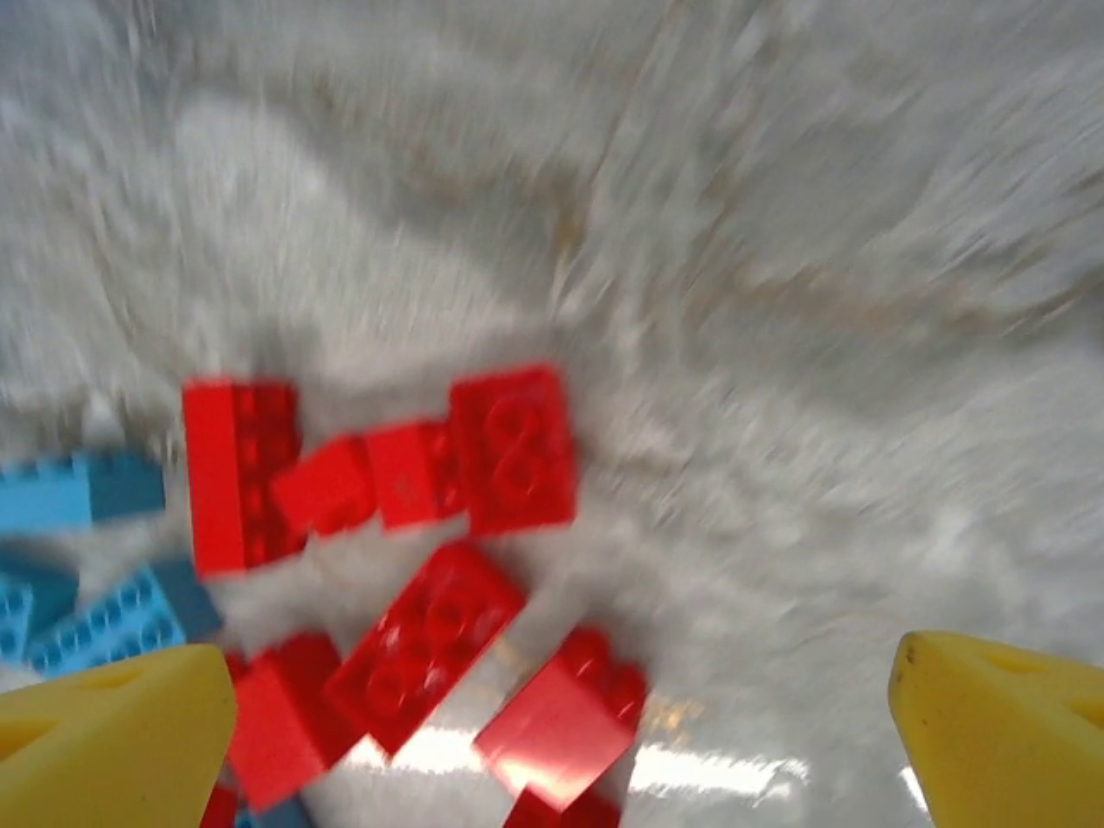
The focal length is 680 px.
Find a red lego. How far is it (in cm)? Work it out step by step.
Location: (432, 639)
Edges: (352, 726), (494, 561)
Apparent size = √((494 - 352)² + (726 - 561)²) = 218 px
Physical size ≈ 6.9 cm
Distance from the camera = focal length × physical size / apparent size = 680 × 6.9 / 218 = 21.5 cm
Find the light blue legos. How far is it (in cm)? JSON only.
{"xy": [106, 492], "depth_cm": 23.3}
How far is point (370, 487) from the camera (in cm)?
20.2
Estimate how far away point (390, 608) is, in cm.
21.1
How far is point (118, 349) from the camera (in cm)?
26.2
